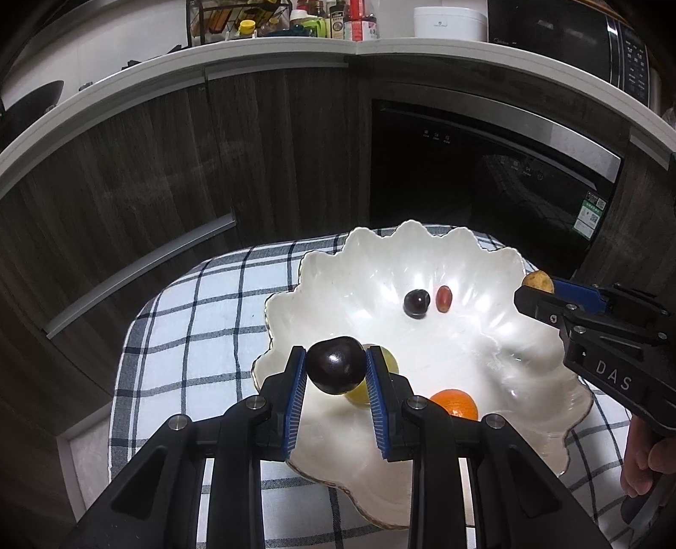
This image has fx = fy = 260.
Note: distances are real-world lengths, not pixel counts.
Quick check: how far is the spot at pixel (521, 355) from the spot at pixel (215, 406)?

302 mm.

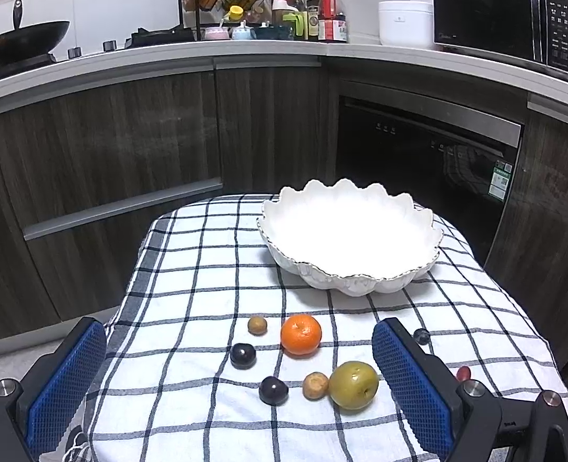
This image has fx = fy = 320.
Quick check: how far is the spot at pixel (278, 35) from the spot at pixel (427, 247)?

825 mm.

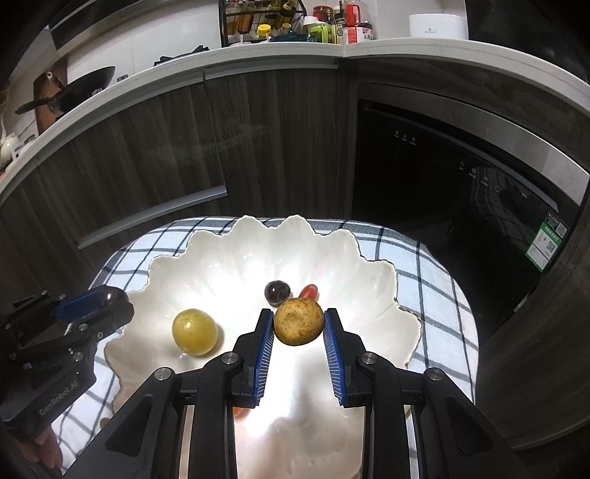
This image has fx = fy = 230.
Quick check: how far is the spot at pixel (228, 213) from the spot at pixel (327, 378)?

603 mm.

